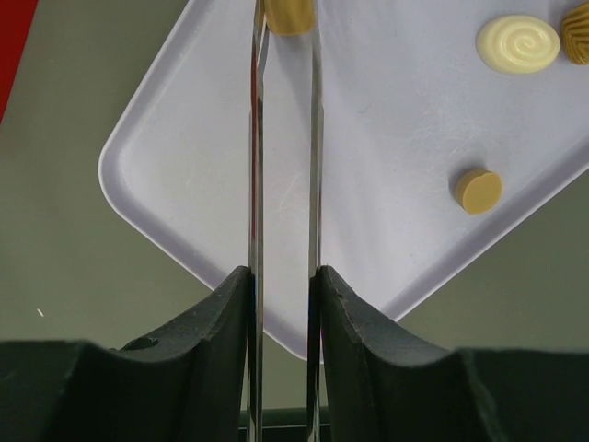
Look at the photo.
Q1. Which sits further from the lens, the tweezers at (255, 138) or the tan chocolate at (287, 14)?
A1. Farther: the tweezers

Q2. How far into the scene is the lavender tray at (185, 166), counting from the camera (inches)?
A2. It's about 9.4 in away.

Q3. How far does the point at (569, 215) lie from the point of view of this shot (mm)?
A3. 213 mm or so.

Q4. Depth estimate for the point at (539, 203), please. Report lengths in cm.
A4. Somewhere near 20.3 cm.

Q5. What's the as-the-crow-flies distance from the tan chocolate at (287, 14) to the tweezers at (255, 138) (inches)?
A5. My estimate is 2.9 in.

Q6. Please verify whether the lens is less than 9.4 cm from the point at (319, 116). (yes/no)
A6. No.

